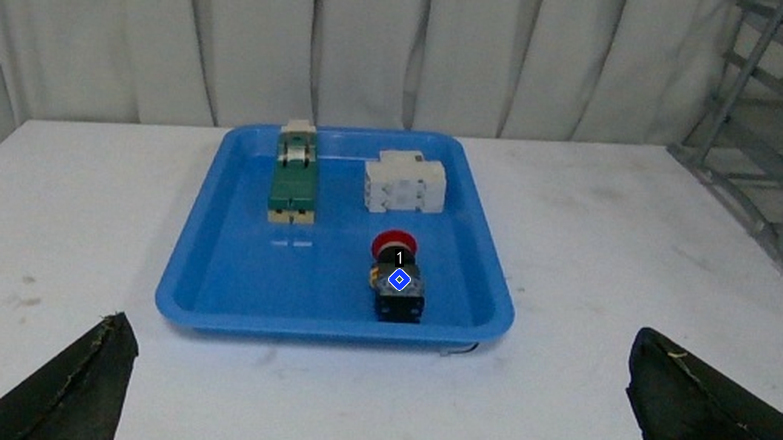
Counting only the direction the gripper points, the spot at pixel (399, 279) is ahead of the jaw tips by 29 cm.
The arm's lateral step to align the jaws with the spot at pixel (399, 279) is 5 cm right.
